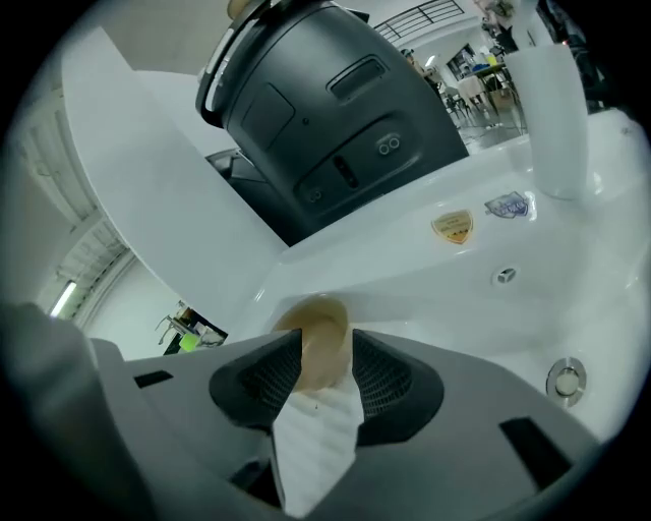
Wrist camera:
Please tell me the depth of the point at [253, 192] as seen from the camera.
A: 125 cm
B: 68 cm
B
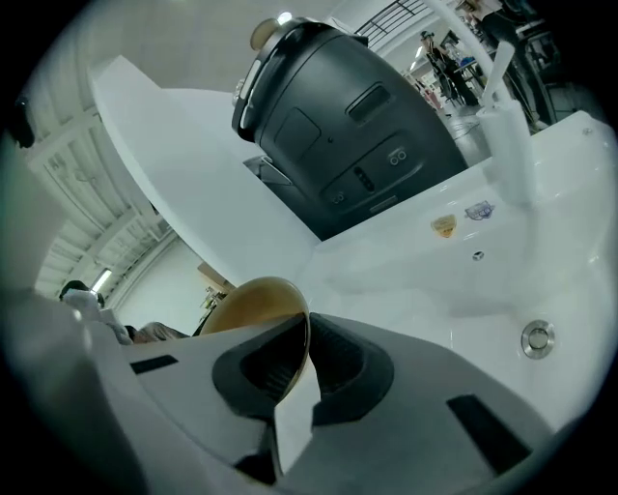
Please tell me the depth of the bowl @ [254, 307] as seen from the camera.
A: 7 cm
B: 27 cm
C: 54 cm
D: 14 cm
D
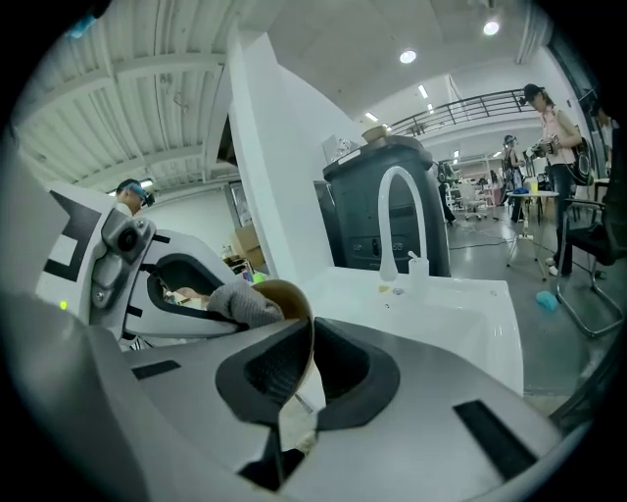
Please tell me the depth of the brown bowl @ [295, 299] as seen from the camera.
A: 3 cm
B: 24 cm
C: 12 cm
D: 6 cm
C
